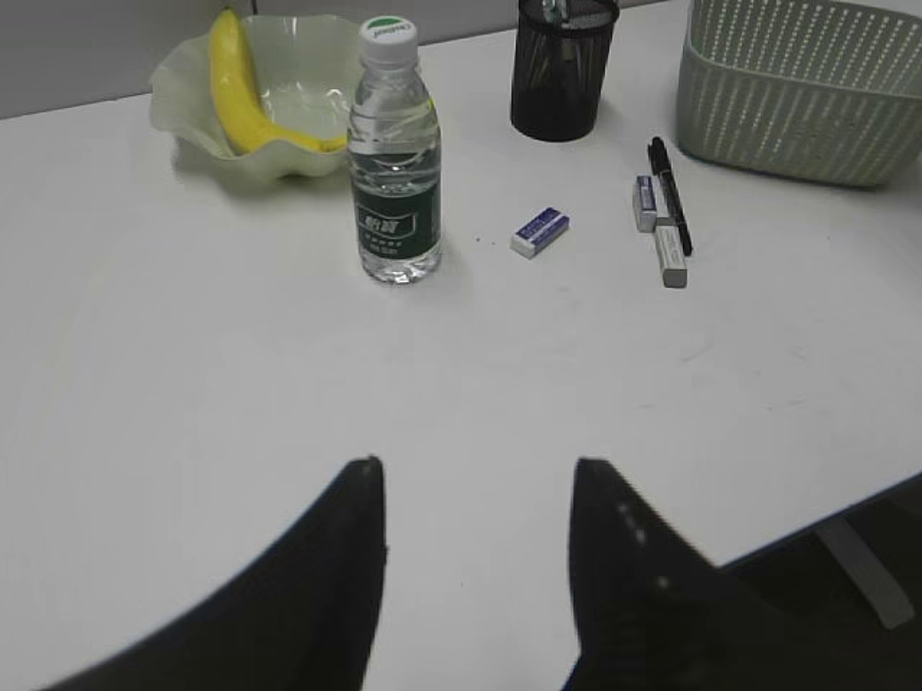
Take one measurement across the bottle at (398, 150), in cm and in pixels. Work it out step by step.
True size ≈ 5.6 cm
Edges: (347, 150), (441, 150)
Size in the image = 441 - 347 = 94 px
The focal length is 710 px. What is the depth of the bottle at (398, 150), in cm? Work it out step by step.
Distance from the camera = focal length · true size / size in the image = 710 · 5.6 / 94 = 42.3 cm
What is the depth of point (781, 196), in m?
0.575
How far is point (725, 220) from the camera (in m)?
0.551
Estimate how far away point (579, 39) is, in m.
0.549
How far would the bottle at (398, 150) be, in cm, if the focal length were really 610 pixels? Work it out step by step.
Distance from the camera = focal length · true size / size in the image = 610 · 5.6 / 94 = 36.3 cm
